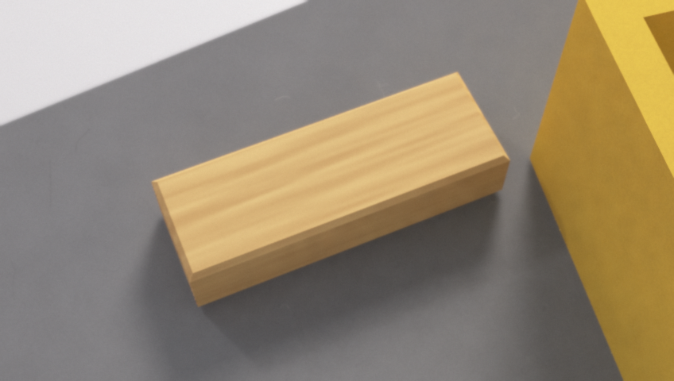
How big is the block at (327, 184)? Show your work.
True size ≈ 9.2 cm
Edge pixels: (174, 244), (487, 123)
Size in pixels = √((487 − 174)² + (244 − 123)²) = 336 px
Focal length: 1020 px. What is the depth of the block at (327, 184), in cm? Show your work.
Depth = focal length × true size ÷ size in pixels = 1020 × 9.2 ÷ 336 = 27.9 cm
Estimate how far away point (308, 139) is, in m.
0.28
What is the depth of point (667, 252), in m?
0.22
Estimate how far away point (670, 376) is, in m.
0.24
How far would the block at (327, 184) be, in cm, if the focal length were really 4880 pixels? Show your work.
Depth = focal length × true size ÷ size in pixels = 4880 × 9.2 ÷ 336 = 133.6 cm
